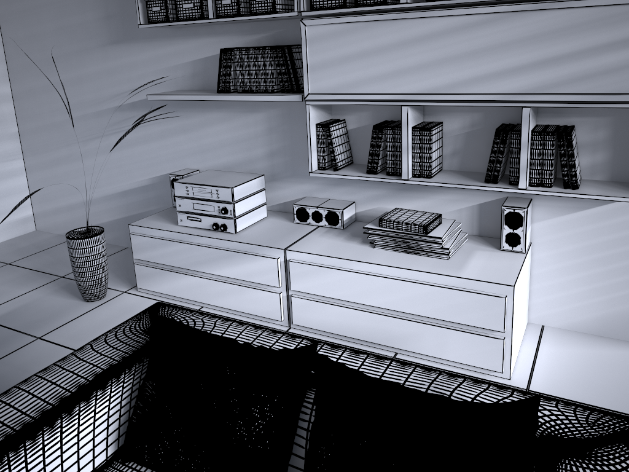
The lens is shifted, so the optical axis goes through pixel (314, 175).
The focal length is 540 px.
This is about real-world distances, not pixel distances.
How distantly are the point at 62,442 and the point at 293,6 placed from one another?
2.30m

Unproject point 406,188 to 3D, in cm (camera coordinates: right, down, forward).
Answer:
(51, 7, 301)

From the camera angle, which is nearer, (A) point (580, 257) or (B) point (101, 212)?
(A) point (580, 257)

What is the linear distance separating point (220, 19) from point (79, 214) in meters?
2.33

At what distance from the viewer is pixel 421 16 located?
2449 mm

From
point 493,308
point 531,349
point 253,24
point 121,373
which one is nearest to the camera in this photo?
point 121,373

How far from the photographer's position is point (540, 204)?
269 cm

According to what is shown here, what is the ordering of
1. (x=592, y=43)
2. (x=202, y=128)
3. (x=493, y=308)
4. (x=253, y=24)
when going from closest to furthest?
(x=592, y=43)
(x=493, y=308)
(x=253, y=24)
(x=202, y=128)

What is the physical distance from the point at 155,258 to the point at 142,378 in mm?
1591

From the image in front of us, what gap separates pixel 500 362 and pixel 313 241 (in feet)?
3.55

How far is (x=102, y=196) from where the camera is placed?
4.24 metres

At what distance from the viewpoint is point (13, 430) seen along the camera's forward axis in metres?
1.40

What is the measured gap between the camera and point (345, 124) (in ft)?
10.1

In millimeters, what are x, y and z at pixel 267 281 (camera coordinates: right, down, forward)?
(-251, 566, 2891)

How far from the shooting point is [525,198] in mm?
2698

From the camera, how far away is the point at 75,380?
159cm

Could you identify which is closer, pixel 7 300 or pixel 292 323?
pixel 292 323

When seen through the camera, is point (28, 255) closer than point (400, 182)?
No

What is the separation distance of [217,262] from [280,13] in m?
1.40

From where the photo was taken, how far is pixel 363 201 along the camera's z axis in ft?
10.4

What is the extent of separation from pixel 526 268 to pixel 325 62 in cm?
142

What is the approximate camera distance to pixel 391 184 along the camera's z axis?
3.05 meters

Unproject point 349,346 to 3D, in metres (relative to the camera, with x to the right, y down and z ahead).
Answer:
(0.17, 0.86, 2.71)
